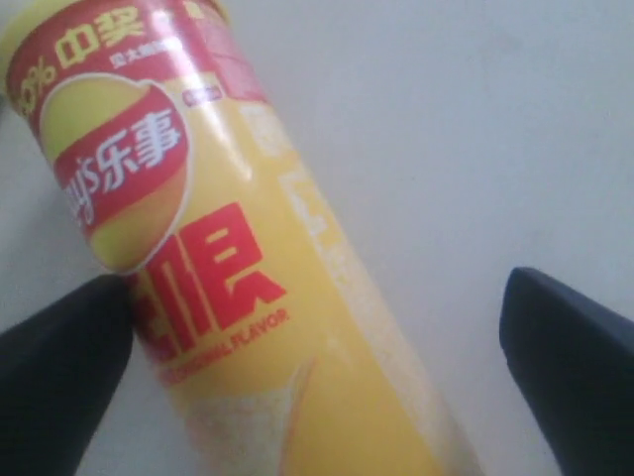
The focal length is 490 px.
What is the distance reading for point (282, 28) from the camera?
0.19 metres

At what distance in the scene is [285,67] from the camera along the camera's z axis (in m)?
0.19

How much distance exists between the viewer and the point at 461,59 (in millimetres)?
182

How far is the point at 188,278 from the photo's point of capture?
0.345 feet

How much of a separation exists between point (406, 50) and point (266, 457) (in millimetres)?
147

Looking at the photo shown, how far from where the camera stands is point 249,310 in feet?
0.34

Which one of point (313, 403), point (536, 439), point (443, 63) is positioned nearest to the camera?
point (313, 403)

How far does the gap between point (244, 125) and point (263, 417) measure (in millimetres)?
65

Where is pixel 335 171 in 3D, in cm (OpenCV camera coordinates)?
(0.8, -1.7, 18.0)

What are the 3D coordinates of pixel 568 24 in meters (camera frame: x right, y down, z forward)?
(0.093, -0.070, 0.181)

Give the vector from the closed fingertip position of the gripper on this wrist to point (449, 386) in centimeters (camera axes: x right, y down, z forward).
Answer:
(4.3, 2.5, 4.5)

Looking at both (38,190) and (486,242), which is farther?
(38,190)

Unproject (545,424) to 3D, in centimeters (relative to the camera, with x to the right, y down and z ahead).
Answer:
(5.0, 4.5, 10.7)

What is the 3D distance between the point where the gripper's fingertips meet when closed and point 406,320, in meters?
0.06

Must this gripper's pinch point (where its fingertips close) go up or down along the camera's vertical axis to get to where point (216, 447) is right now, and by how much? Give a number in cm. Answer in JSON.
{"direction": "down", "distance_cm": 1.9}

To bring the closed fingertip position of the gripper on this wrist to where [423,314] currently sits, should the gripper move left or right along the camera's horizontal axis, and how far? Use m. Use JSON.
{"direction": "right", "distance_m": 0.036}

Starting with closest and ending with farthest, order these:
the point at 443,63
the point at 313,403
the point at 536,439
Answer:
the point at 313,403 < the point at 536,439 < the point at 443,63

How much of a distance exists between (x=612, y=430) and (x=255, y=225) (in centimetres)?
7.6

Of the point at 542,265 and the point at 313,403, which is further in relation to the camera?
the point at 542,265

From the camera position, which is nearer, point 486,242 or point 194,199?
point 194,199

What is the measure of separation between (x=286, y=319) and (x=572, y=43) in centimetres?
15.1

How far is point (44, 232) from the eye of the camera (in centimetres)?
19.2

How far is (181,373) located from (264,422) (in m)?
0.02

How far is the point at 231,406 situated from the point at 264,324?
0.061 ft

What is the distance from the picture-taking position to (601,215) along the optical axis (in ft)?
0.55

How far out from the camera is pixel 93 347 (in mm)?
107

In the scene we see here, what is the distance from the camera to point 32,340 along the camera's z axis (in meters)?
0.09
